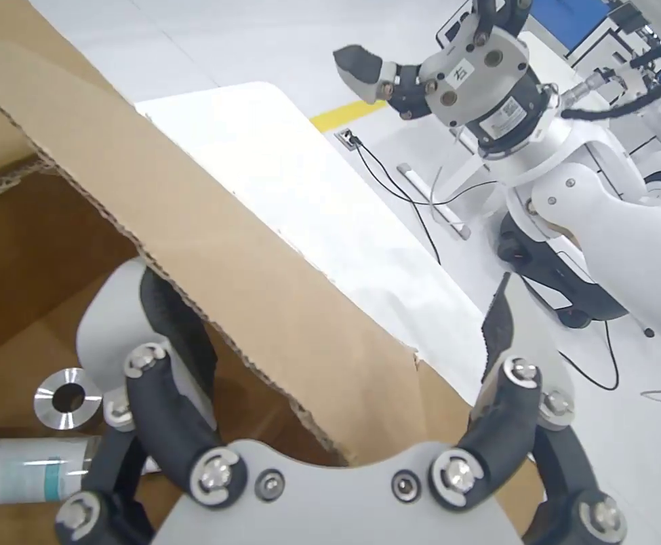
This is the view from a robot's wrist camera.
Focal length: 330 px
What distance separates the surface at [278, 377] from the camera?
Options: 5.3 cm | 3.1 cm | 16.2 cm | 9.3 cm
9.3 cm
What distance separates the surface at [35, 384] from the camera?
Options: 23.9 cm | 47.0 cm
23.9 cm
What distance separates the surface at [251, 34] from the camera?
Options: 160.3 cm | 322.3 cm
160.3 cm
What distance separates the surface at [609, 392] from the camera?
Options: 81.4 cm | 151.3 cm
151.3 cm
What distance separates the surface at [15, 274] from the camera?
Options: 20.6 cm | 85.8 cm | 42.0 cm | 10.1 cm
20.6 cm
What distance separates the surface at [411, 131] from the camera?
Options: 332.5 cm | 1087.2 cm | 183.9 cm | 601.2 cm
183.9 cm
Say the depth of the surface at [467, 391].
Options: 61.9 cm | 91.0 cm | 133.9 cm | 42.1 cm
42.1 cm
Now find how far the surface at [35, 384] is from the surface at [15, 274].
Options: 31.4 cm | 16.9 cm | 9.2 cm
9.2 cm
